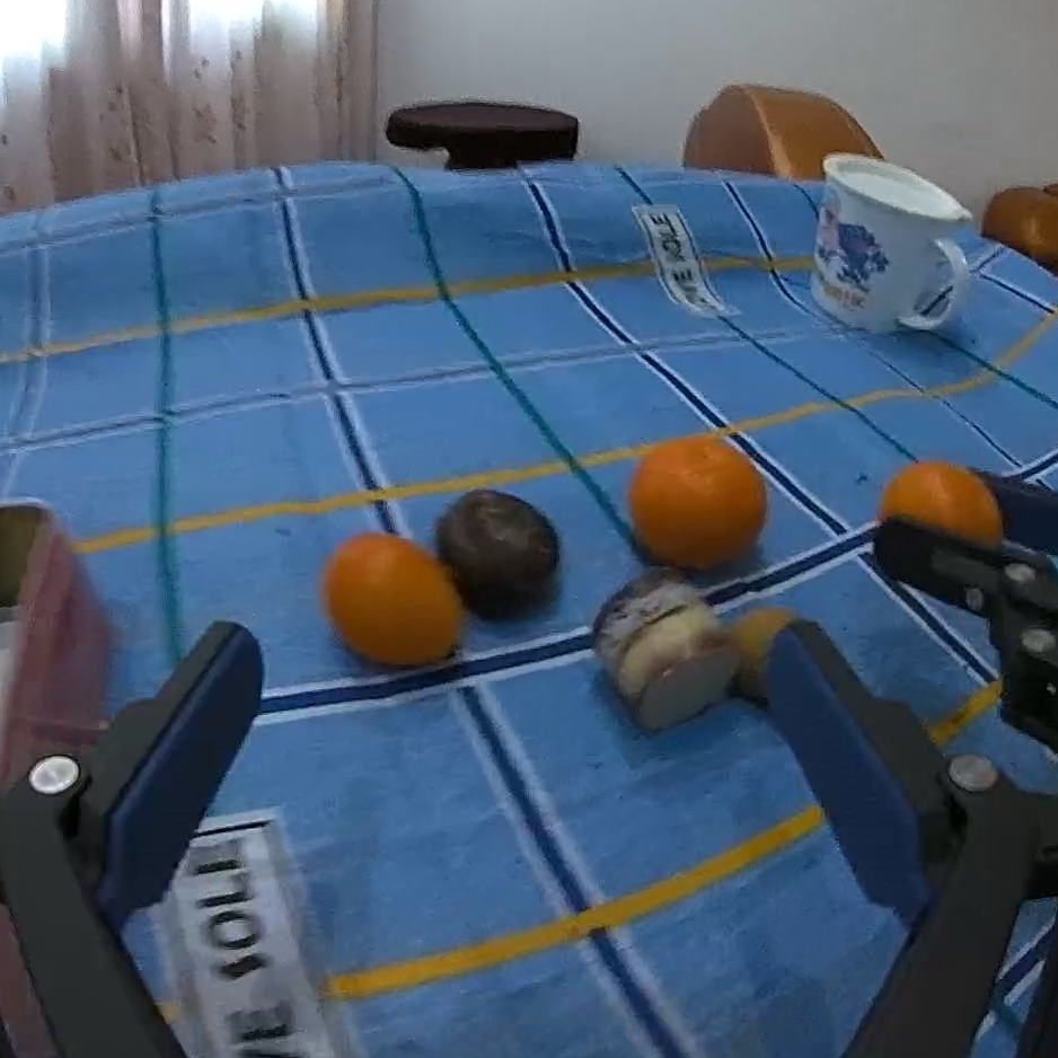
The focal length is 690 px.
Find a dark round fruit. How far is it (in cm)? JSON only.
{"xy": [499, 552], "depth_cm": 19.9}
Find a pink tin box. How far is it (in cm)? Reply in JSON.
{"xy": [53, 631], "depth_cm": 14.0}
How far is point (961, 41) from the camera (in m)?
1.818
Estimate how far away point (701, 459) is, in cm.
22.2
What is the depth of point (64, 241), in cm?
32.6
